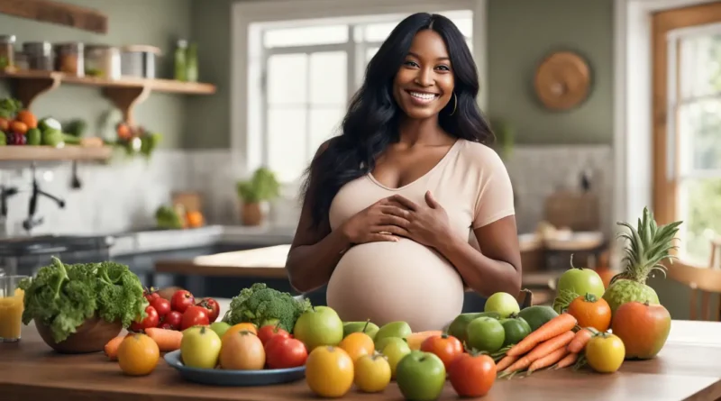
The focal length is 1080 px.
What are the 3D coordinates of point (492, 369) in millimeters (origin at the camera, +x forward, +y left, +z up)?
(1778, -218, -280)

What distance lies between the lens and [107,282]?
2197mm

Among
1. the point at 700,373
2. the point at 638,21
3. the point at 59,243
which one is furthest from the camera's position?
the point at 638,21

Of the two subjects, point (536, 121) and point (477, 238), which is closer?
point (477, 238)

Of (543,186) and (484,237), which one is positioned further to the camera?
(543,186)

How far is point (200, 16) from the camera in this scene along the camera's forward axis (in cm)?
775

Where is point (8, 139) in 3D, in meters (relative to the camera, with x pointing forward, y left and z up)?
(5.68, 1.86, 0.32)

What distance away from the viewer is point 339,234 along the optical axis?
2.48 m

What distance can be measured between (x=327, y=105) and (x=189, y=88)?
0.96m

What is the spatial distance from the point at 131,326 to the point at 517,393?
89 cm

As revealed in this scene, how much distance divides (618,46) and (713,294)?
5.95 ft

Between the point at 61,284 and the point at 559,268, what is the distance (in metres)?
4.42

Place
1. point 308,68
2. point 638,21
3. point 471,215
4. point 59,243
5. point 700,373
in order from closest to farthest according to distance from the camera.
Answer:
point 700,373, point 471,215, point 59,243, point 638,21, point 308,68

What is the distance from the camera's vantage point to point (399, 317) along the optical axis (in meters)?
2.46

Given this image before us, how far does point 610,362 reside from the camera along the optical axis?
199 centimetres

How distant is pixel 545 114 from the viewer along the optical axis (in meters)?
6.74

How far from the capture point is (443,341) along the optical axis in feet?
6.26

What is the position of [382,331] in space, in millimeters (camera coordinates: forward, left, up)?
(2051, -42, -249)

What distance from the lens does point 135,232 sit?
251 inches

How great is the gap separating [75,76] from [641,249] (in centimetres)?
454

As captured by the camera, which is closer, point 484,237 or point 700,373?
point 700,373

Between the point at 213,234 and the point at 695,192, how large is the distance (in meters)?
3.05

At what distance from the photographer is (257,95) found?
7.74m
